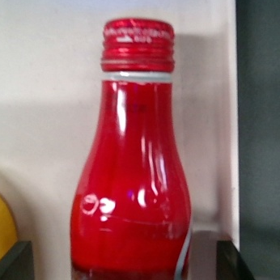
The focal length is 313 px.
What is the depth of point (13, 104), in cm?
16.9
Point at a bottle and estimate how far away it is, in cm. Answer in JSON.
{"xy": [131, 188], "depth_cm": 12.0}
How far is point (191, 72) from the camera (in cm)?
15.0
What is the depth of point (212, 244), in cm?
16.4
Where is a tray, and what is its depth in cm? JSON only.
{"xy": [0, 66], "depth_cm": 16.7}
